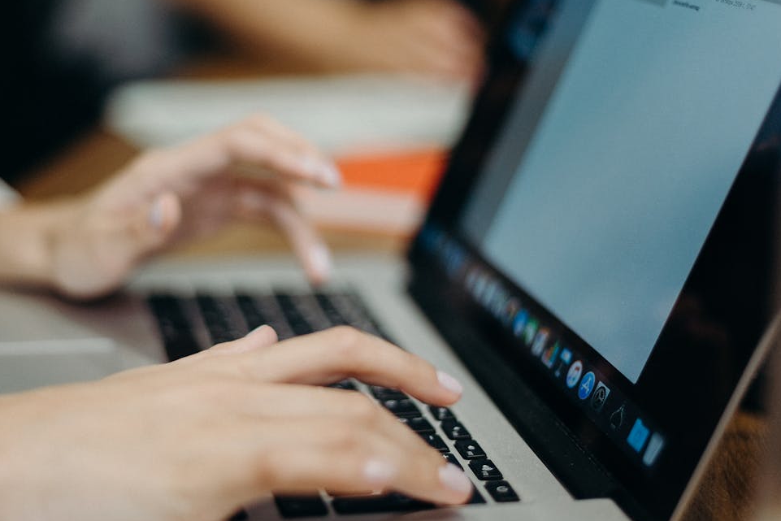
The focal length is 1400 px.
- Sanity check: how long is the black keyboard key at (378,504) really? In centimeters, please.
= 3.0
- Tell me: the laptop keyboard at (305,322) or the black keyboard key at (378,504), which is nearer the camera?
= black keyboard key
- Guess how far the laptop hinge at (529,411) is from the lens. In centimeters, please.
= 47.4
